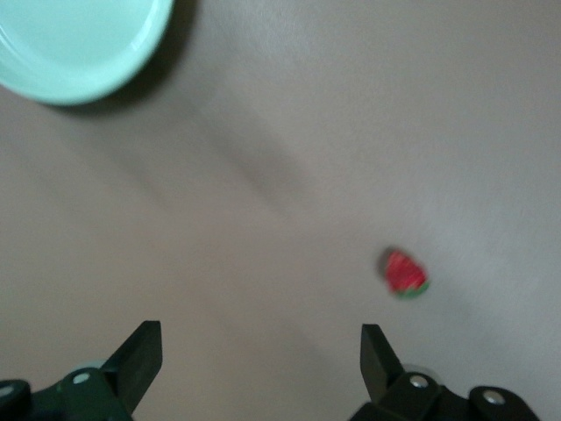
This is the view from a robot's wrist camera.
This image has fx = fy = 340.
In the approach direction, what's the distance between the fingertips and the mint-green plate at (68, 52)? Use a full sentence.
Projected onto the approach axis, the distance from the fingertips to the mint-green plate at (68, 52) comes to 12.1 centimeters.
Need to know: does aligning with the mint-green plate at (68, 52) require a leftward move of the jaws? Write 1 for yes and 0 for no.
1
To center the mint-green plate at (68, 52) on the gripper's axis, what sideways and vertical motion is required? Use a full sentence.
The alignment correction needed for the mint-green plate at (68, 52) in the gripper's frame is 16.1 centimeters left and 18.2 centimeters up.
